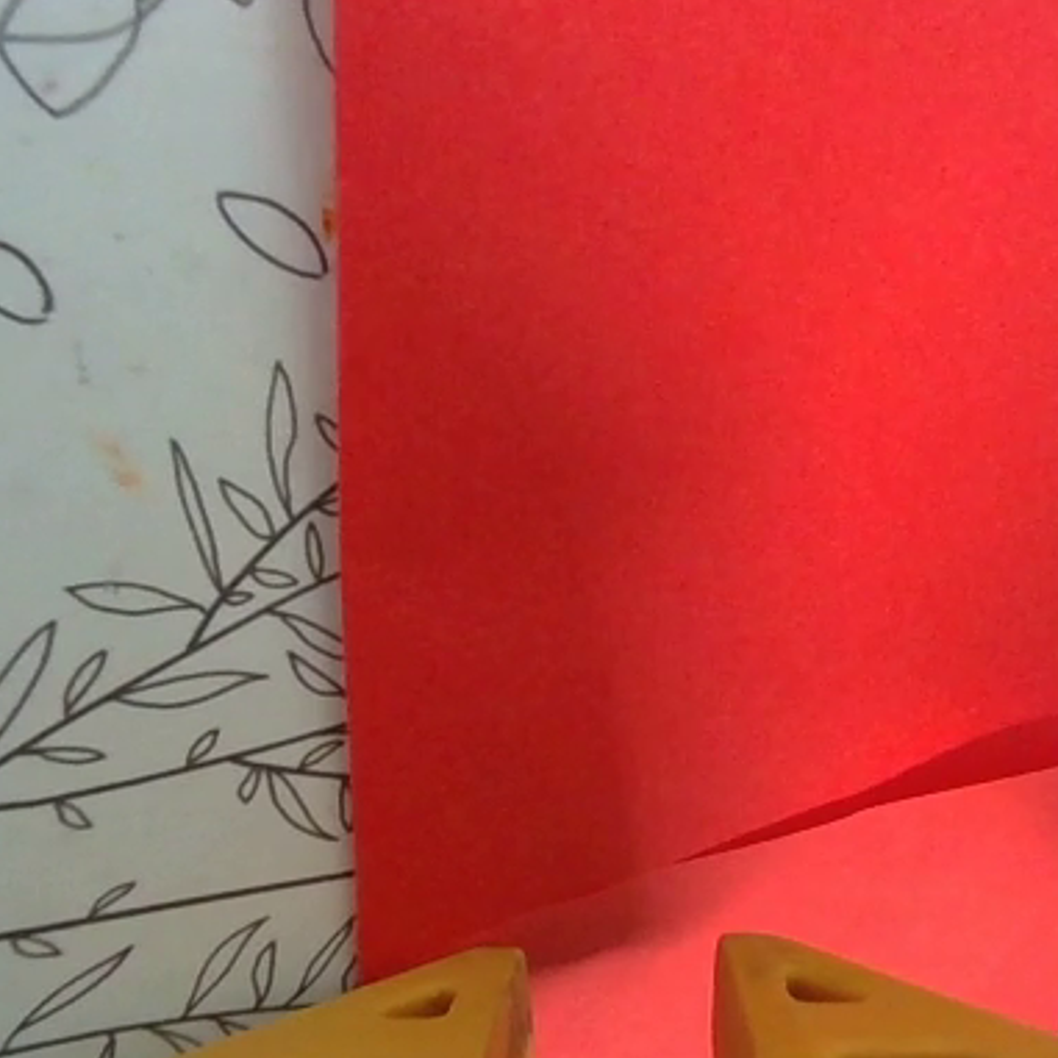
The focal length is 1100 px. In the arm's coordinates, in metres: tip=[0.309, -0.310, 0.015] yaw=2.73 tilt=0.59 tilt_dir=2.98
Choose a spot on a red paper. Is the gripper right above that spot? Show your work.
Red paper: at (770, 245)
Where the gripper would land: (586, 962)
Error right in the image ≈ 0.017 m
Error up in the image ≈ 0.061 m
Image right, in the arm's axes = (cos(yaw), sin(yaw)) = (cos(2.73), sin(2.73)) = (-0.916, 0.400)
Image up, in the arm's axes = (-sin(yaw), cos(yaw)) = (-0.400, -0.916)
Move = error right * image right + error up * image up = 0.017 * (-0.916, 0.400) + 0.061 * (-0.400, -0.916) = (-0.040, -0.049) m
New position = tip + move = (0.309, -0.310) + (-0.040, -0.049) = (0.269, -0.359) m
Length of the move = sqrt((-0.040)^2 + (-0.049)^2) = 0.063 m
Lined up (within 0.02 m)? 0.063 >= 0.02, so no
